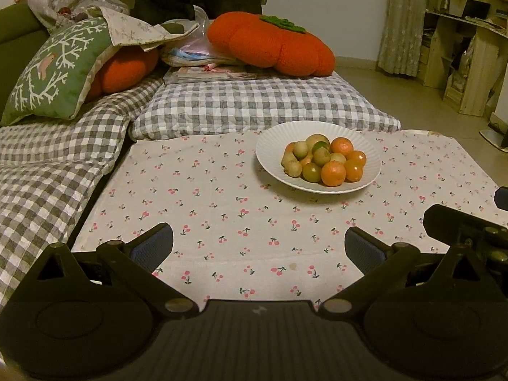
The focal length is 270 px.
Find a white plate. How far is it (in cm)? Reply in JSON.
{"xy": [271, 144], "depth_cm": 47.4}
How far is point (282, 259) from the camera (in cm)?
32.4
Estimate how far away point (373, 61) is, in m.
2.341
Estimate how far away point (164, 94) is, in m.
0.600
